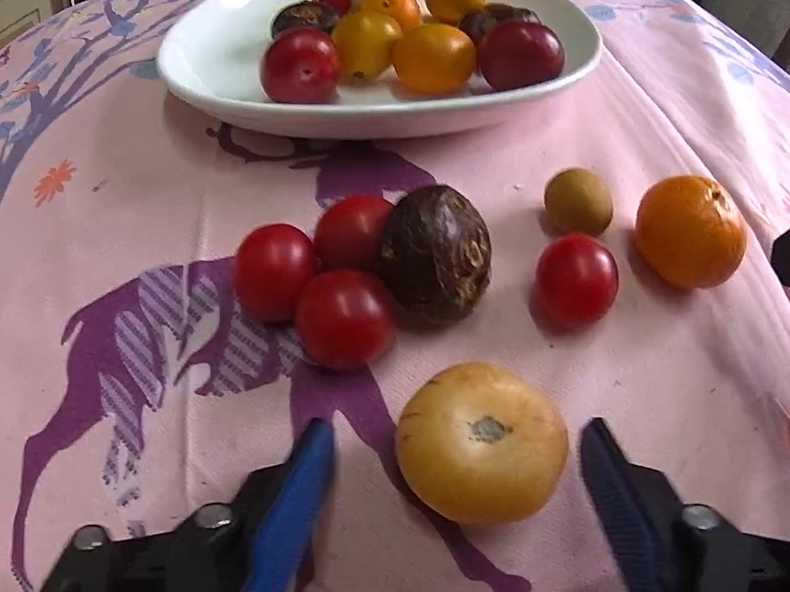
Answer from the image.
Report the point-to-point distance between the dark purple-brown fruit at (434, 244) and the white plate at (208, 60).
It's about 20.5 cm.

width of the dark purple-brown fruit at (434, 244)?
3.4 cm, roughly.

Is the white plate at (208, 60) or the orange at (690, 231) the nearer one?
The orange, I think.

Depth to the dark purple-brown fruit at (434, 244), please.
Looks like 12.6 cm.

